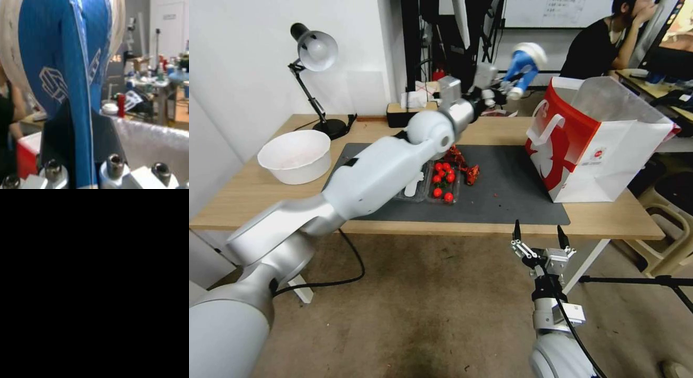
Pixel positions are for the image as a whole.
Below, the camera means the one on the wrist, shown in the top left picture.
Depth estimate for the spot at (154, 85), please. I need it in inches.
94.5 in.
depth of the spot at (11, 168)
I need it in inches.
61.1 in.
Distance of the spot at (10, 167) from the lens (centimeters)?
155.3 cm.
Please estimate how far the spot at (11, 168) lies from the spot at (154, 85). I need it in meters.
1.580 m.
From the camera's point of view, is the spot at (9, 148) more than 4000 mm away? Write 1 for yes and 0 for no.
0
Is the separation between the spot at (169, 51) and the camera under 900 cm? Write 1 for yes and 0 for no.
1
